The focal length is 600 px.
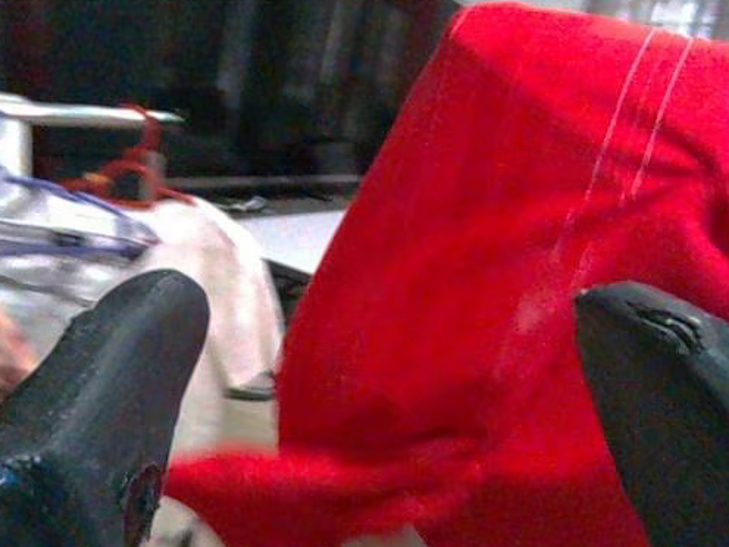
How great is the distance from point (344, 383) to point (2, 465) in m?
0.28

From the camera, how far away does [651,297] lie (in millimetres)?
88

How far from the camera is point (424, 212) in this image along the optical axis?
0.33m

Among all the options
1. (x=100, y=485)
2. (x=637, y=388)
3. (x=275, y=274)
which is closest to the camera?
(x=100, y=485)

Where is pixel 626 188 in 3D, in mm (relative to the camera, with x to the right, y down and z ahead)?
(106, -34, 245)

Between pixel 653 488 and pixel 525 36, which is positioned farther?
pixel 525 36

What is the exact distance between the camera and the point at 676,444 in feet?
0.25

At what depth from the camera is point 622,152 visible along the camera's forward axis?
0.26m

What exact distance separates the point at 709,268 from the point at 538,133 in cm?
10.1

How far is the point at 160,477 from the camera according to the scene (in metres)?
0.08

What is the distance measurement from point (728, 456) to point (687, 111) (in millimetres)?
226

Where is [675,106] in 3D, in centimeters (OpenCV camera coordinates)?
(13.1, -7.1, 25.6)

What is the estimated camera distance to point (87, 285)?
2.237 ft

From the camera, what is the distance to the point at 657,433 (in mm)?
80

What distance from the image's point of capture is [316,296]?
368 mm

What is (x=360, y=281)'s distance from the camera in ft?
1.14

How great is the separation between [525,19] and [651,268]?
6.40 inches

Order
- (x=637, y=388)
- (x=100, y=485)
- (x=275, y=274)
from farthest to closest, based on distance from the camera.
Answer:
1. (x=275, y=274)
2. (x=637, y=388)
3. (x=100, y=485)

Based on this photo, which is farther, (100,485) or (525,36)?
(525,36)

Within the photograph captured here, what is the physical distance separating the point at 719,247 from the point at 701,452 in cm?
20.0

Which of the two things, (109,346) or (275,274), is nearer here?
(109,346)

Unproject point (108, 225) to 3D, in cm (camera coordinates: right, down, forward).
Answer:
(-30.0, -5.5, 68.4)

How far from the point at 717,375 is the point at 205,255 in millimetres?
828
